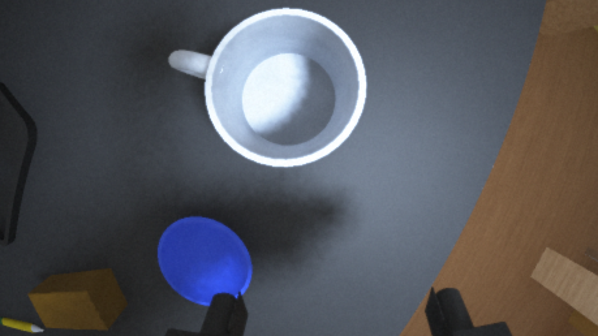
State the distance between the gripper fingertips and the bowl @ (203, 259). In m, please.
The distance from the fingertips to the bowl @ (203, 259) is 0.148 metres.

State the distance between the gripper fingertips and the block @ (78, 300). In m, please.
The distance from the fingertips to the block @ (78, 300) is 0.229 metres.

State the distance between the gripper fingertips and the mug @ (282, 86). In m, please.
The distance from the fingertips to the mug @ (282, 86) is 0.151 metres.

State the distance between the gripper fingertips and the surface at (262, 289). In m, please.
The distance from the fingertips to the surface at (262, 289) is 0.138 metres.

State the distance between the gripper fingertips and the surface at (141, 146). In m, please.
The distance from the fingertips to the surface at (141, 146) is 0.191 metres.

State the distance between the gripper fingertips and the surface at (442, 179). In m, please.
The distance from the fingertips to the surface at (442, 179) is 0.158 metres.

